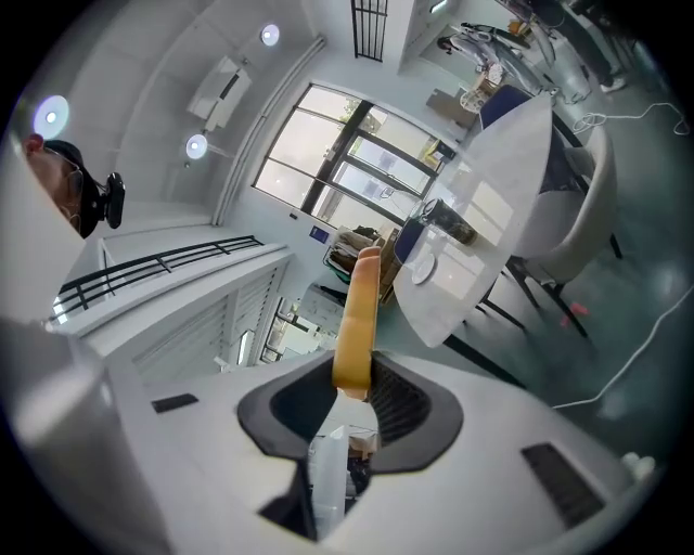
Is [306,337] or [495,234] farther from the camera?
[306,337]

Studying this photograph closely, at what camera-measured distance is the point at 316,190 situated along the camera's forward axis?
13.440 feet

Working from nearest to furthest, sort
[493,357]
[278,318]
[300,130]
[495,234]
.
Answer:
[495,234], [493,357], [300,130], [278,318]

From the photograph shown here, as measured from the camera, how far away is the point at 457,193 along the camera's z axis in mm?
739

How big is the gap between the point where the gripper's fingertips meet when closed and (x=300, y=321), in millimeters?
5367

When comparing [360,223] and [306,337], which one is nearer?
[360,223]

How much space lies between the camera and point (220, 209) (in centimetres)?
372.3

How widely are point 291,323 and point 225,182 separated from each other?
4580mm

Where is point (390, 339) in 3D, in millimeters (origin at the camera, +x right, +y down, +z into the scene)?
(554, 944, 2208)

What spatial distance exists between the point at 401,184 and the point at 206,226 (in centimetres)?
534.1

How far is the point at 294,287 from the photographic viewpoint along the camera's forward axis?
4486 mm

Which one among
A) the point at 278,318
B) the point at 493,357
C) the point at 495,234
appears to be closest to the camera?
the point at 495,234

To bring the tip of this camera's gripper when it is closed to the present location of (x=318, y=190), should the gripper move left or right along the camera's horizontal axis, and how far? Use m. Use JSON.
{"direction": "left", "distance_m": 0.901}

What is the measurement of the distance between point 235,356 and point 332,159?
571.6 centimetres

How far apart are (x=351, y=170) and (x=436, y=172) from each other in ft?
7.41

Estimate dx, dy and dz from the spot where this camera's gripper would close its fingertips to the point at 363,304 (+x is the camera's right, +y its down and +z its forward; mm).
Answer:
(15, -32, 5)

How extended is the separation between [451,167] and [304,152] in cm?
383.4

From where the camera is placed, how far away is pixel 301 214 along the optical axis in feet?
13.21

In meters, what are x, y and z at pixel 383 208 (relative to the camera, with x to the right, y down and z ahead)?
(0.822, -1.706, 4.095)

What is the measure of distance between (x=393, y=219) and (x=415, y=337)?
325.6 cm

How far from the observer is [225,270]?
220.9cm

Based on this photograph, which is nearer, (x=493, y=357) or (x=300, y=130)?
(x=493, y=357)

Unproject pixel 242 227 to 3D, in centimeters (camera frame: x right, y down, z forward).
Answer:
(-317.2, -134.9, 414.0)

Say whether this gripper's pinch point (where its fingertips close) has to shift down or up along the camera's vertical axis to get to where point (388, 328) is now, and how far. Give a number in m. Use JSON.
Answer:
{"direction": "down", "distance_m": 0.816}

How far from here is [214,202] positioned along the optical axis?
11.853ft

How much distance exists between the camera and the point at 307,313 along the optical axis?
4.25 meters

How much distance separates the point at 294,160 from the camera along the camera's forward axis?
394.3cm
